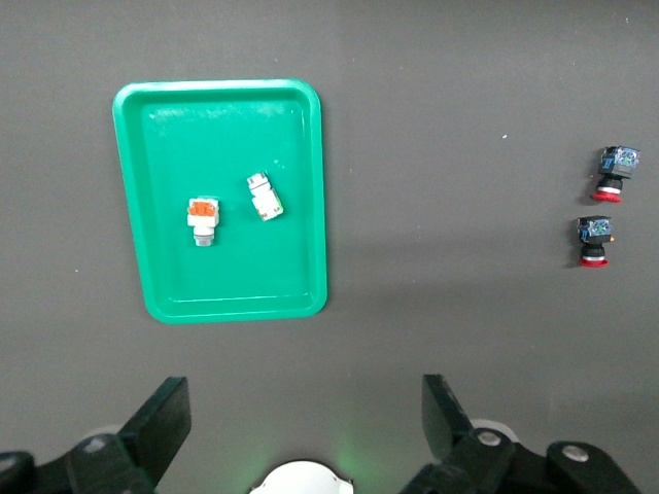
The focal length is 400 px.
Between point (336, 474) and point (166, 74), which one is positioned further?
point (336, 474)

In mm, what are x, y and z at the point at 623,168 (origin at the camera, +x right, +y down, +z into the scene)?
(415, -119, 564)

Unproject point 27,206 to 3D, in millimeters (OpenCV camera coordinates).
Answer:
(-427, -63, 552)

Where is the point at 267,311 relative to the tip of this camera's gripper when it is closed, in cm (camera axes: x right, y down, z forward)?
(-8.6, 2.6, 42.7)

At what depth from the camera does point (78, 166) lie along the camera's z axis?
543 millimetres

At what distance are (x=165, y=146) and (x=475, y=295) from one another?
1.687 feet

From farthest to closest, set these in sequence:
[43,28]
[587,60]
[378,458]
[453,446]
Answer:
1. [378,458]
2. [587,60]
3. [43,28]
4. [453,446]

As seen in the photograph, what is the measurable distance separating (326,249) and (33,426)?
22.24 inches

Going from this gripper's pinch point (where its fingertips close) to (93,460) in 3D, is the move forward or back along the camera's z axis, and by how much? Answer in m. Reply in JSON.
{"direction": "back", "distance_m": 0.065}

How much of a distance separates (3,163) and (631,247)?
936 mm

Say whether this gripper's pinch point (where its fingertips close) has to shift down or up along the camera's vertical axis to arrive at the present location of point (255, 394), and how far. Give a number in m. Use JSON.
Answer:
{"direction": "down", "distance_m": 0.176}

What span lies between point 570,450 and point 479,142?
539mm

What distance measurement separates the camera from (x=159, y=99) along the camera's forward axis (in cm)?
51.7

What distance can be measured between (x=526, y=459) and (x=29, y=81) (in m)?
0.660

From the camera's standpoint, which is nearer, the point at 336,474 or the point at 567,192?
the point at 567,192

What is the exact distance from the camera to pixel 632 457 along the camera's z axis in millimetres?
755

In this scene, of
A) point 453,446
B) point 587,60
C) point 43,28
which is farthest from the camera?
point 587,60

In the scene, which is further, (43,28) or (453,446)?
(43,28)

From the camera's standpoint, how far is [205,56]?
1.695ft

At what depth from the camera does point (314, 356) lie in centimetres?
64.8

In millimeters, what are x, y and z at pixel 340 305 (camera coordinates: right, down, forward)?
(12, 84, 627)

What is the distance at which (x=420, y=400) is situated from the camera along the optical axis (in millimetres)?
687

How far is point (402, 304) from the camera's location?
63.4 cm

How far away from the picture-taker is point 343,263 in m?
0.608

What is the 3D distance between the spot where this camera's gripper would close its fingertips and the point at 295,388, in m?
0.528

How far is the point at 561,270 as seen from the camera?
63.6 centimetres

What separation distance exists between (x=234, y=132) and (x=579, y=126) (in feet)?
1.621
